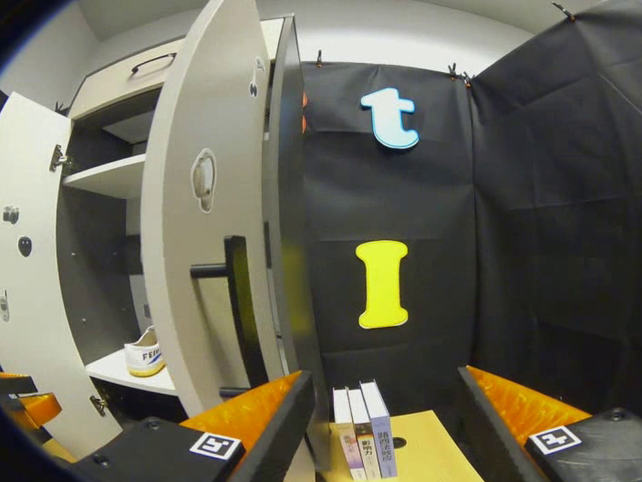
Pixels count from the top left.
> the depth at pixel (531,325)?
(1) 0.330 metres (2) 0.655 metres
(2)
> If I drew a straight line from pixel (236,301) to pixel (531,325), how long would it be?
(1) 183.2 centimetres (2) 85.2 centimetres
(2)
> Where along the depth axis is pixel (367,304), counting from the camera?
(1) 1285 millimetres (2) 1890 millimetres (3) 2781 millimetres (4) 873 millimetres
(4)
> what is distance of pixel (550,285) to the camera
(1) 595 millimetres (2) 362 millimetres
(1)
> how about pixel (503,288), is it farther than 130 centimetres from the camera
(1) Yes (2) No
(2)
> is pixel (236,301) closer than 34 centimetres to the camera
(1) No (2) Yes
(2)
